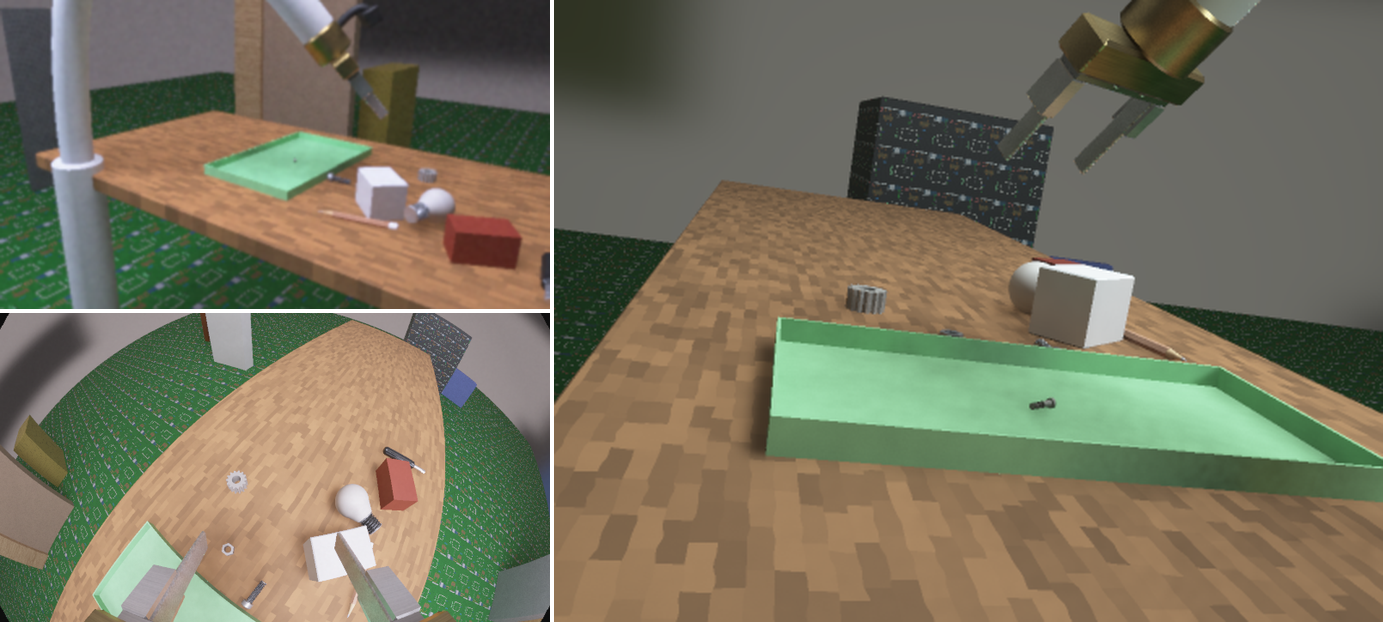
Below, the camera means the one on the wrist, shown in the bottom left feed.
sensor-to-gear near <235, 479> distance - 11.8 inches
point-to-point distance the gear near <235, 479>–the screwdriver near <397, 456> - 12.2 inches
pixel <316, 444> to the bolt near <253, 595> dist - 10.8 inches
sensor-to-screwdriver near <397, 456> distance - 12.7 inches
